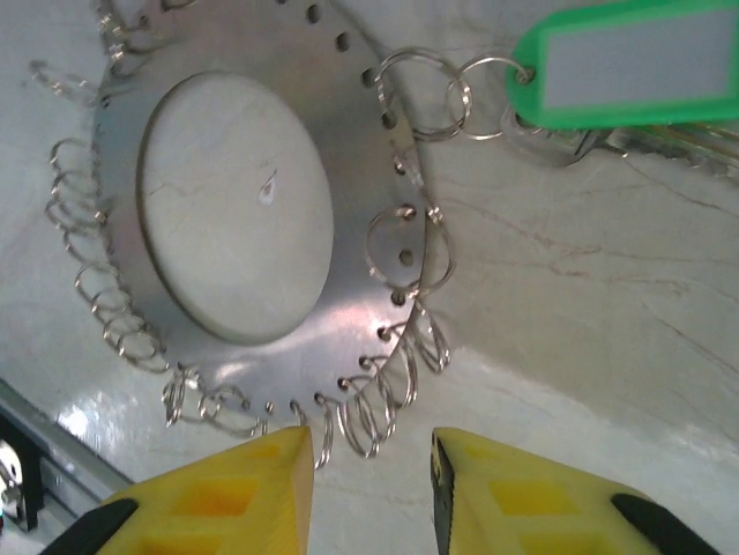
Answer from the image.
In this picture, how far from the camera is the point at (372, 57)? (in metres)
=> 0.111 metres
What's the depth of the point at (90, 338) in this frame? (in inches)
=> 8.3 inches
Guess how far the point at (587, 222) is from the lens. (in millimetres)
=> 97 millimetres
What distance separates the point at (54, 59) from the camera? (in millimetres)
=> 175 millimetres
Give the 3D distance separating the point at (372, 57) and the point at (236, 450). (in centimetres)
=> 9.4 centimetres
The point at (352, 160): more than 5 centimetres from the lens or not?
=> yes
